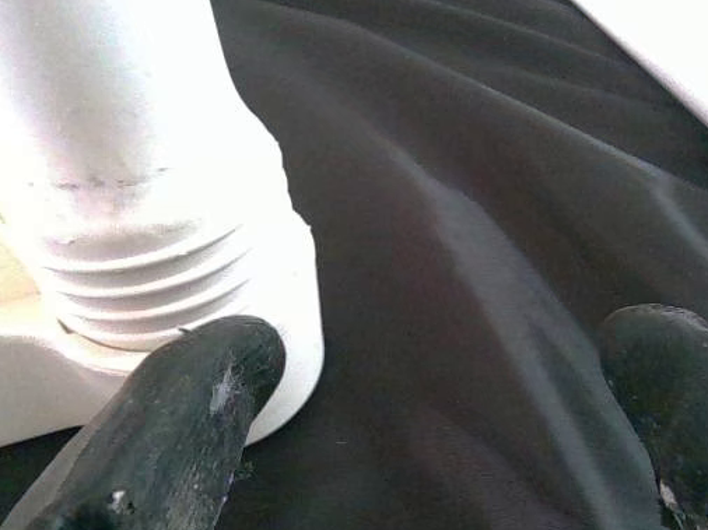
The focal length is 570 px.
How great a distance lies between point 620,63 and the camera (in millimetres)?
249

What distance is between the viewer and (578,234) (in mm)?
181

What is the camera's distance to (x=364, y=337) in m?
0.164

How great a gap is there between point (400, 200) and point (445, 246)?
0.027 metres

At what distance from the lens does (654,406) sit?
3.18 inches

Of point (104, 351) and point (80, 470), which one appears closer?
point (80, 470)

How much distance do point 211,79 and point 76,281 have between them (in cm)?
3.9

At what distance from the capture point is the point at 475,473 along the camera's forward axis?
0.134 meters

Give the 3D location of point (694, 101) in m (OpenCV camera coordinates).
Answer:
(0.136, -0.065, 0.219)

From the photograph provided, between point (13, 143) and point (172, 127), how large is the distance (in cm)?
2.2

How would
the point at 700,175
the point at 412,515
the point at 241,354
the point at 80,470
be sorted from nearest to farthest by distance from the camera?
the point at 80,470, the point at 241,354, the point at 412,515, the point at 700,175

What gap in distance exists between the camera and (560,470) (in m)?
0.133

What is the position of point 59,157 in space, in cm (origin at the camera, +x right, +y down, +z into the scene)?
(-4.2, -1.5, 8.4)

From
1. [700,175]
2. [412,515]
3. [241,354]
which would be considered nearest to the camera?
[241,354]

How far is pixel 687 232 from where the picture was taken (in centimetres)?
17.0

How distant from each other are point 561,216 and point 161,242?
5.43 inches

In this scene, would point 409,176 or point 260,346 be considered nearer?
point 260,346

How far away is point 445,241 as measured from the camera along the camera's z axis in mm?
182

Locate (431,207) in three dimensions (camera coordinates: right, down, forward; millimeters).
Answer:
(27, -19, 193)

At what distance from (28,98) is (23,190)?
0.052 ft

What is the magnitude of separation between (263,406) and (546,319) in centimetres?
9.9

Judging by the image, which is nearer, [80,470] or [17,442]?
[80,470]

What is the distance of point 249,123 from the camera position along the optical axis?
100 mm
